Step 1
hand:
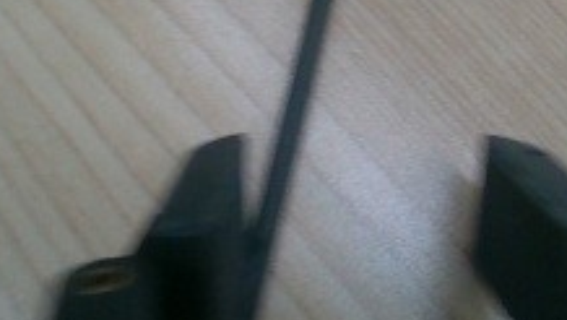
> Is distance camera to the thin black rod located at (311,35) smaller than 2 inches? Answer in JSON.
{"estimate": false}
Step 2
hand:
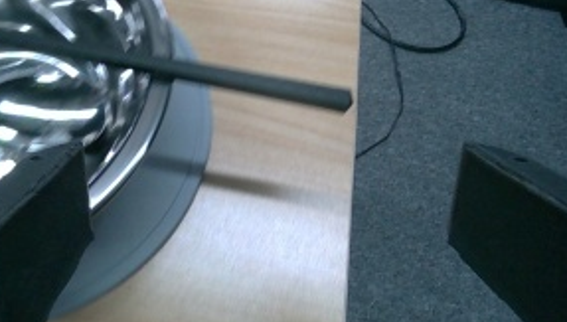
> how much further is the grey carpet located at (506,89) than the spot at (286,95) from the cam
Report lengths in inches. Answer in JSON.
{"estimate_in": 36.9}
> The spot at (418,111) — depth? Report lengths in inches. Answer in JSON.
{"estimate_in": 39.2}
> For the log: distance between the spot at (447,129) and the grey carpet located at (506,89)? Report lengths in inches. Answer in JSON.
{"estimate_in": 8.0}
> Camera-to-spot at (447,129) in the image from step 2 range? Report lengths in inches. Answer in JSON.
{"estimate_in": 39.0}
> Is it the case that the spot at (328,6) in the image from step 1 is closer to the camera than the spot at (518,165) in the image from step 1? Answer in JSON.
{"estimate": false}
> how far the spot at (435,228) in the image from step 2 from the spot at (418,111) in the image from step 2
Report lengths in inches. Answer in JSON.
{"estimate_in": 10.3}
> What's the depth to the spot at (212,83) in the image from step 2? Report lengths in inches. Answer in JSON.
{"estimate_in": 4.9}
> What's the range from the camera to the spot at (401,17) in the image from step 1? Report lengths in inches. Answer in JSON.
{"estimate_in": 4.9}
